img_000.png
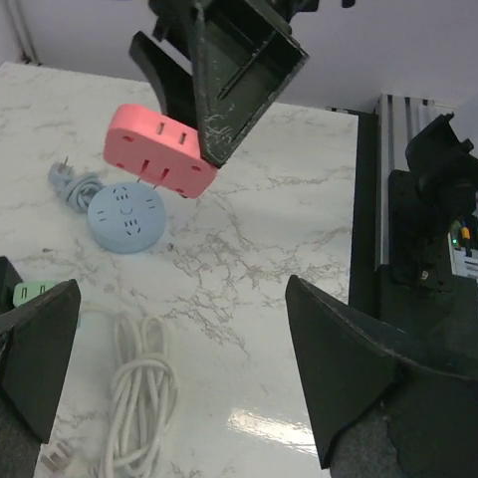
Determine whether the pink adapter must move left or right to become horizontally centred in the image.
right
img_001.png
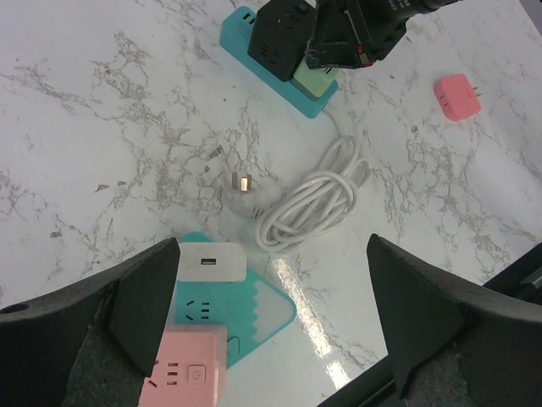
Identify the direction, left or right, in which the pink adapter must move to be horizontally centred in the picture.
right
